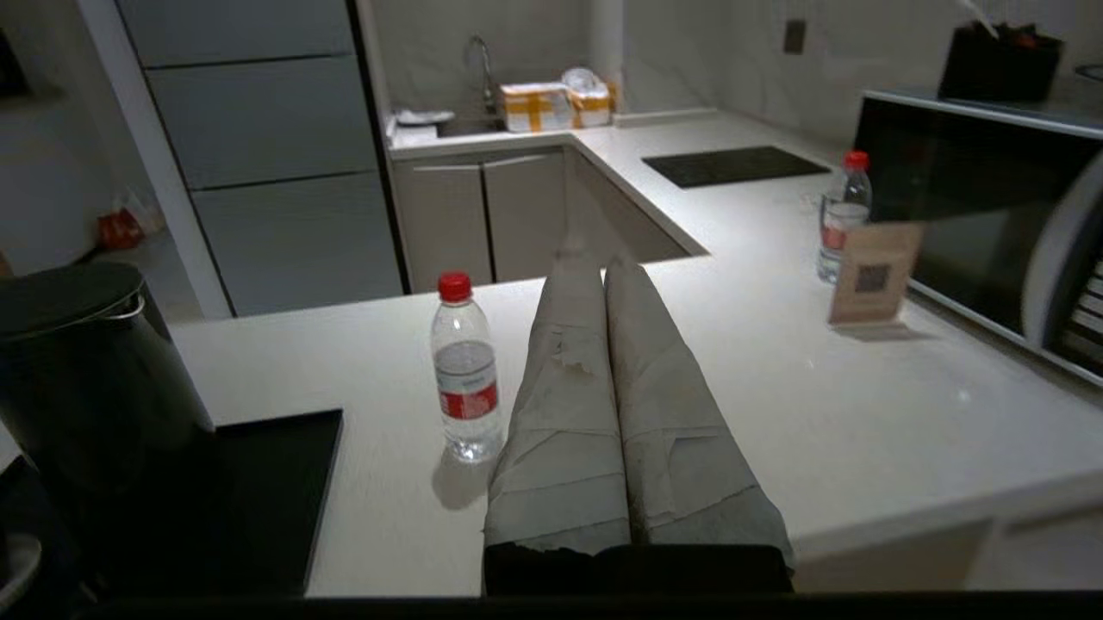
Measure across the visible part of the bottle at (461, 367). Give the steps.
Actual size ≈ 6.3 cm
Endpoints: (434, 372), (496, 363)
Apparent size = sqrt((496 - 434)^2 + (372 - 363)^2) = 63 px
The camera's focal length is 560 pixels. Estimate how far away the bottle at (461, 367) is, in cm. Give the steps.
Depth = focal length * actual size / apparent size = 560 * 6.3 / 63 = 56.0 cm
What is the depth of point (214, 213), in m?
1.797
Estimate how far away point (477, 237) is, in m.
2.101
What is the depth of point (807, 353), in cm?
76.5
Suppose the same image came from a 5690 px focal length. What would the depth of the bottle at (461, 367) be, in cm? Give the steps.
Depth = focal length * actual size / apparent size = 5690 * 6.3 / 63 = 569.0 cm
